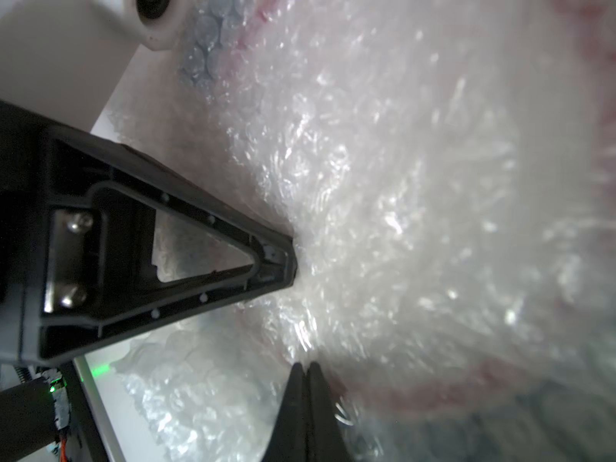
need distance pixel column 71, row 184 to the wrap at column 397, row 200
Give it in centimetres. 9.1 centimetres
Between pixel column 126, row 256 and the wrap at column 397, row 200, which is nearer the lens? the wrap at column 397, row 200
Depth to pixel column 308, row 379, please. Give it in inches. 3.3 inches
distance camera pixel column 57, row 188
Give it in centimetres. 6.8 centimetres
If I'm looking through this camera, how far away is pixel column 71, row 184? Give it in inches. 2.8 inches
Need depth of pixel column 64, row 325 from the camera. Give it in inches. 3.0 inches
